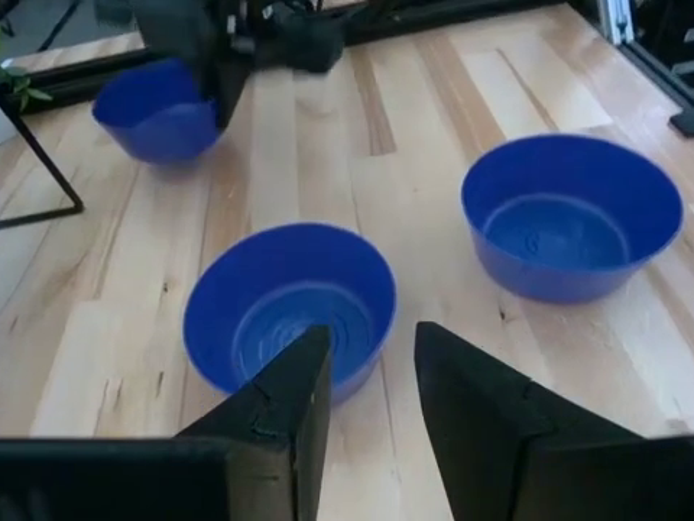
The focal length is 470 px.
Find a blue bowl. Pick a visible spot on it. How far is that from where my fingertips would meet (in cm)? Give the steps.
Where the fingertips would meet: pixel (377, 347), depth ≈ 11.0 cm
Blue bowl: pixel (573, 207), depth ≈ 33.6 cm
Forward = object depth − fingertip depth = 33.6 − 11.0 = 22.6 cm
Right of the fingertips ≈ 16.2 cm
Down from the fingertips ≈ -6.1 cm
Total distance = √(forward² + right² + down²) = √(22.6² + 16.2² + (-6.1)²) = 28.5 cm
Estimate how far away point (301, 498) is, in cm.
6.6
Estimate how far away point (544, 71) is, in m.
0.464
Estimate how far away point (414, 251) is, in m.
0.340
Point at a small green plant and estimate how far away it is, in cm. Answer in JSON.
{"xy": [10, 77], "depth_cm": 56.7}
